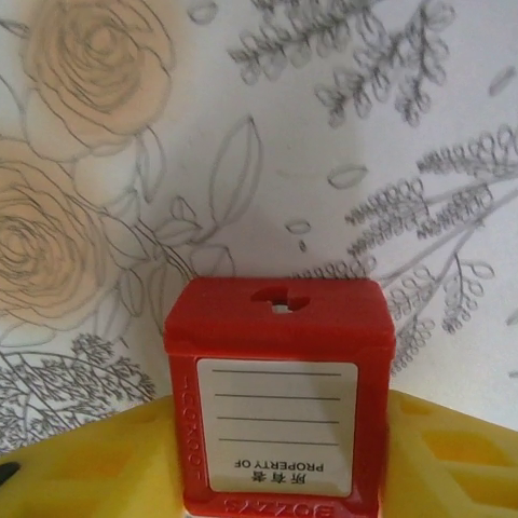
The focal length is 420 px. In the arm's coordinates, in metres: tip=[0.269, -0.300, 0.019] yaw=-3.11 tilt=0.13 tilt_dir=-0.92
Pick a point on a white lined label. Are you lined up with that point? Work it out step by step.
White lined label: at (280, 418)
Where the gripper would land: (278, 413)
Error right in the picture ≈ 0.001 m
Error up in the picture ≈ 0.011 m
Picture right, in the arm's axes = (cos(yaw), sin(yaw)) = (cos(-3.11), sin(-3.11)) = (-1.000, -0.032)
Picture up, in the arm's axes = (-sin(yaw), cos(yaw)) = (0.032, -1.000)
Move = error right × picture right + error up × picture up = 0.001 × (-1.000, -0.032) + 0.011 × (0.032, -1.000) = (-0.001, -0.011) m
Goal = tip + move = (0.269, -0.300) + (-0.001, -0.011) = (0.268, -0.311) m
Distance to move = √((-0.001)² + (-0.011)²) = 0.011 m
Lined up (within 0.02 m)? 0.011 < 0.02, so yes
